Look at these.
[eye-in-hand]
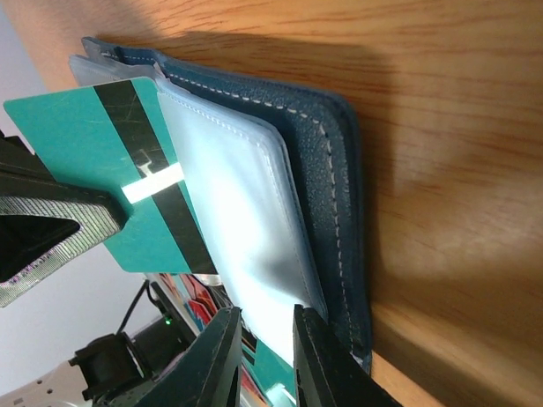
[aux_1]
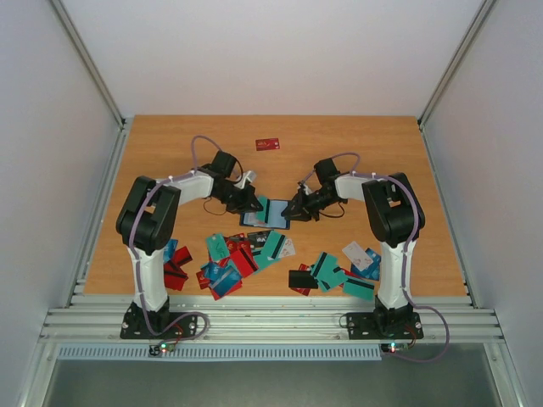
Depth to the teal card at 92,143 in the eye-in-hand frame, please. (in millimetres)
Somewhere near 113 millimetres.

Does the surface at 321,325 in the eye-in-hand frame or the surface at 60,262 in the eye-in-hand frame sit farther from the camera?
It would be the surface at 60,262 in the eye-in-hand frame.

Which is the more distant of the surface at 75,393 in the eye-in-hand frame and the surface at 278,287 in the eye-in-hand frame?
The surface at 75,393 in the eye-in-hand frame, it's more distant.

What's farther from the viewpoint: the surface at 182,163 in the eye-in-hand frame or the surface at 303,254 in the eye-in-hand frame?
I think the surface at 182,163 in the eye-in-hand frame.

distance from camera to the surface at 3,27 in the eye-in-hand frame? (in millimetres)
It's roughly 509 millimetres from the lens.

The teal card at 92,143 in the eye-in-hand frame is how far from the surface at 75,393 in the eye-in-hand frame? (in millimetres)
I get 423 millimetres.

